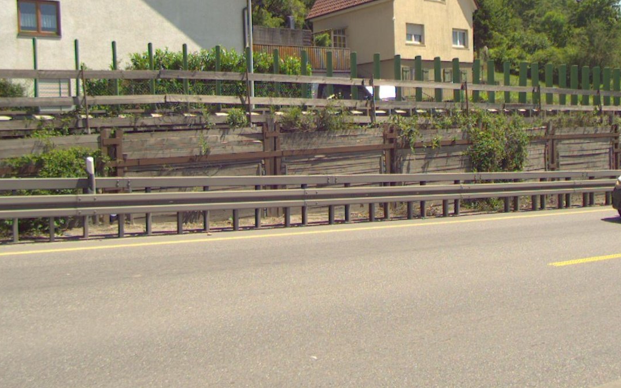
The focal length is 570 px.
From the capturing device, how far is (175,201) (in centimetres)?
937

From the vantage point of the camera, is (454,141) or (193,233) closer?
(193,233)

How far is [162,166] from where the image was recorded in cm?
1021

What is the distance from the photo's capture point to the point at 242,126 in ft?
35.9

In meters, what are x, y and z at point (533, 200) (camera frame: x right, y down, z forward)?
(5.77, 0.14, 15.03)

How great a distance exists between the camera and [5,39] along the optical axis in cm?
1954

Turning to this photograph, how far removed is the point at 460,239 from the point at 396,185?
117 inches

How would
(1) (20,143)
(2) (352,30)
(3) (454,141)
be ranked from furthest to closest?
(2) (352,30)
(3) (454,141)
(1) (20,143)

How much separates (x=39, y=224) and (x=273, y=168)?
14.2 ft

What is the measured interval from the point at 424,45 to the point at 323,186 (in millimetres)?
25697

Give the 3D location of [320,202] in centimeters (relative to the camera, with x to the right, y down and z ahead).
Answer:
(19, 16, 1198)

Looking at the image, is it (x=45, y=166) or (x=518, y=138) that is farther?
(x=518, y=138)

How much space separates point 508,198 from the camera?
14.8m

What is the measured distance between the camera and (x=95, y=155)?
9574mm

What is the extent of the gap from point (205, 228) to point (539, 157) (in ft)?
34.4

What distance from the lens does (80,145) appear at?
9.43m

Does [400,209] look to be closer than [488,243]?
No

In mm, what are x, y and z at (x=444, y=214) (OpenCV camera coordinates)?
(2793, 404, 12026)

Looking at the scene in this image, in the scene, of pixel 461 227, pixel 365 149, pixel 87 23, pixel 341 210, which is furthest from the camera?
pixel 87 23

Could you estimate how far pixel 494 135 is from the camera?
1464 centimetres

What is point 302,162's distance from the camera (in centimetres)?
1172

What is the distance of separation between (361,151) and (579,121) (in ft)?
27.1

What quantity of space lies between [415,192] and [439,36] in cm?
2551
